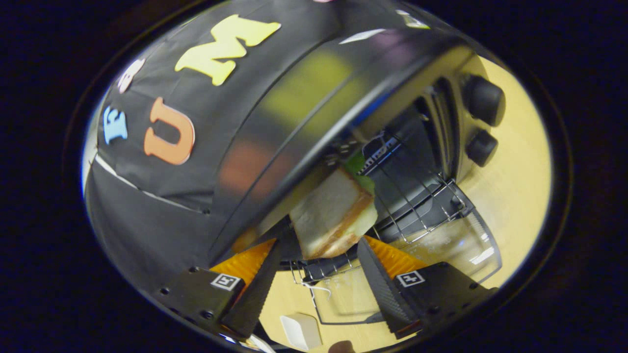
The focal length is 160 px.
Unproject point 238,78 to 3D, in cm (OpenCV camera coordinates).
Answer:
(-25.2, -36.4, 34.5)

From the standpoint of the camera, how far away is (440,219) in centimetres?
14.2

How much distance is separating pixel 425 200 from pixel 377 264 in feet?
0.385

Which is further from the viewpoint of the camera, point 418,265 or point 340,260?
point 340,260

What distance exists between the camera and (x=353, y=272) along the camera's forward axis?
7.56 inches

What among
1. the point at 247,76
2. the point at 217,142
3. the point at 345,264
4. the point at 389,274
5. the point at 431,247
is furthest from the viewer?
the point at 217,142

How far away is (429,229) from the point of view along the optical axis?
150mm

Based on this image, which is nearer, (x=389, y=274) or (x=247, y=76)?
(x=389, y=274)

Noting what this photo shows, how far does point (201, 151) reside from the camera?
44.9 centimetres

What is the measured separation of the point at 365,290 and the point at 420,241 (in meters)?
0.111

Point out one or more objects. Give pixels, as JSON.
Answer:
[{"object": "small pale rounded tile", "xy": [301, 331]}, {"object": "toaster oven", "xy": [314, 113]}, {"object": "sandwich", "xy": [333, 215]}, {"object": "pale wooden table", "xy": [515, 196]}, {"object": "wire rack", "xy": [417, 201]}]

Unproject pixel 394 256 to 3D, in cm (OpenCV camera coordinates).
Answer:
(5.6, 6.6, 9.3)

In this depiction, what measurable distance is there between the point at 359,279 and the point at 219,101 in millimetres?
629

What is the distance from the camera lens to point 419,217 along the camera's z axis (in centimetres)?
16.0

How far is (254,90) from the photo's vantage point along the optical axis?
0.391m

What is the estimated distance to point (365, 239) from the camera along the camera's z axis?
0.128m

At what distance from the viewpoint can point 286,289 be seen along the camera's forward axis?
0.251 m

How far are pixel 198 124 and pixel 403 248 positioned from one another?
66.2 cm
